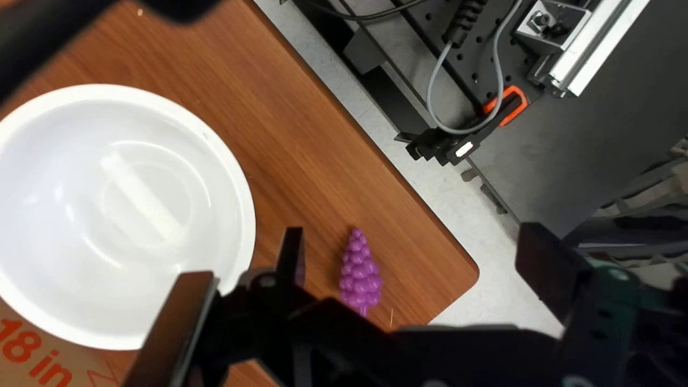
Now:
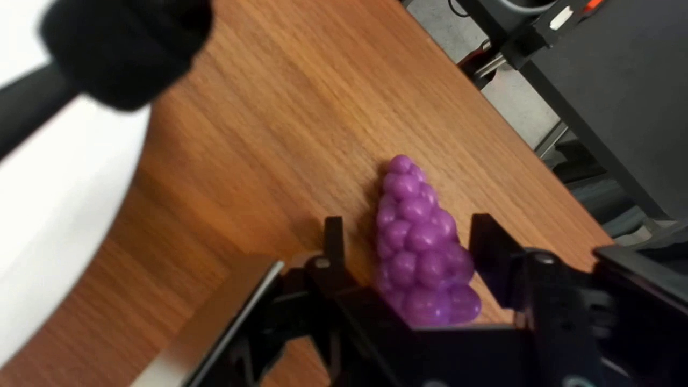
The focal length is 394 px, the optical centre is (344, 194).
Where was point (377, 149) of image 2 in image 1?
[351, 222]
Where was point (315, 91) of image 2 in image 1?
[322, 195]
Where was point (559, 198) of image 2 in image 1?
[447, 247]
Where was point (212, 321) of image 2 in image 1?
on the gripper
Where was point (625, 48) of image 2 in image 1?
[533, 141]
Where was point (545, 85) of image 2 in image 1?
[472, 164]
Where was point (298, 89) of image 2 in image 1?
[314, 194]
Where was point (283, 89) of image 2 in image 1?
[307, 194]
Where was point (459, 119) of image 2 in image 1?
[395, 208]
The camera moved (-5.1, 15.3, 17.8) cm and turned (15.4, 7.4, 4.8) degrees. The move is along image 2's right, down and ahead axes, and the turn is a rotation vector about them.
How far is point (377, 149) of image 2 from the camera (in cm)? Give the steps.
Same point in image 1: (351, 222)
Lens distortion: small
Without the rotation = (351, 222) rotated by (-15.4, -7.4, -4.8) degrees = (306, 335)
Shift in y = 335 - 149 = 186 px
Pixels from centre = 335 - 194 = 141 px
Depth = (focal length * move down - pixels from centre * move ahead) / shift = (394 * 15.3 - 141 * 17.8) / 186 = (6028.2 - 2509.8) / 186 = 3518.4 / 186 = 18.9 cm
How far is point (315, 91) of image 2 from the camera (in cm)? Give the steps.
Same point in image 1: (322, 195)
Lens distortion: small
Without the rotation = (322, 195) rotated by (-15.4, -7.4, -4.8) degrees = (273, 309)
Shift in y = 309 - 91 = 218 px
Pixels from centre = 309 - 194 = 115 px
Depth = (focal length * move down - pixels from centre * move ahead) / shift = (394 * 15.3 - 115 * 17.8) / 218 = (6028.2 - 2047) / 218 = 3981.2 / 218 = 18.3 cm
